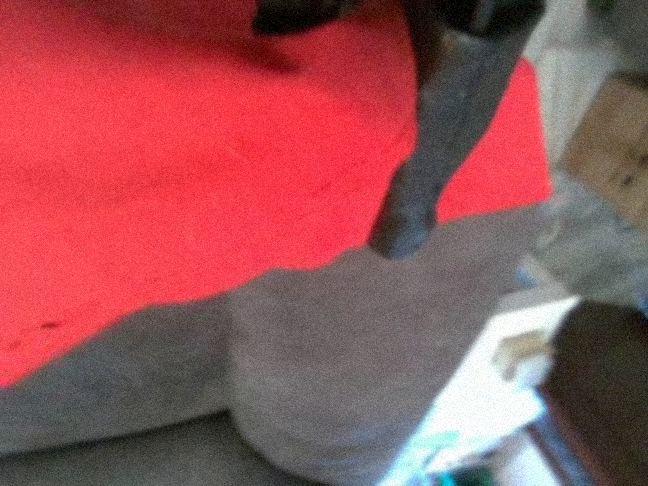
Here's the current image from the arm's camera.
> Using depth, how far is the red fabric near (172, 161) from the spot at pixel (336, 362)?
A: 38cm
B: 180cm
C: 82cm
A
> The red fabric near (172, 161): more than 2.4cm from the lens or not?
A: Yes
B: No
A
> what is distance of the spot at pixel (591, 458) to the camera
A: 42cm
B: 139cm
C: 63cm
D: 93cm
D
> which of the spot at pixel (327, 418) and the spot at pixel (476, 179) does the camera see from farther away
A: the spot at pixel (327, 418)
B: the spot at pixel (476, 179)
A
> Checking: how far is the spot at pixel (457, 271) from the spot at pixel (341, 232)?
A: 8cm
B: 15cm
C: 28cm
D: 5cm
C
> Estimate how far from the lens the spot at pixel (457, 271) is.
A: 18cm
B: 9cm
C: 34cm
C
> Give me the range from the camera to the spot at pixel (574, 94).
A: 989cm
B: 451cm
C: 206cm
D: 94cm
D
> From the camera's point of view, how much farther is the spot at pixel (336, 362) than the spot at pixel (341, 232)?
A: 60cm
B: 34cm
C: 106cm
B
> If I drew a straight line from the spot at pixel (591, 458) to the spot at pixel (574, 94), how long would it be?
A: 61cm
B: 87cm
B
